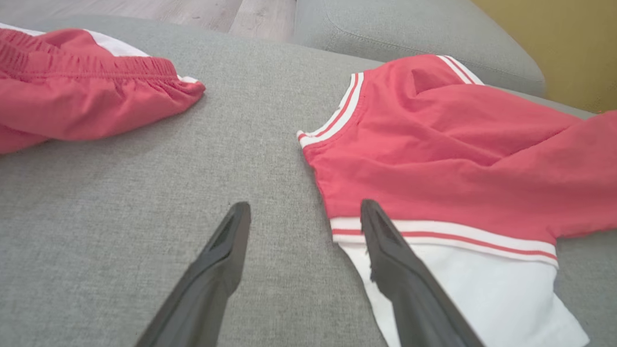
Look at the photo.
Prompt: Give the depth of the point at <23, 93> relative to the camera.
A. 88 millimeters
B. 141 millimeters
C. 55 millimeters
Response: B.

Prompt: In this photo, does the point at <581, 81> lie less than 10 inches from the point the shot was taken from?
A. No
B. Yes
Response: A.

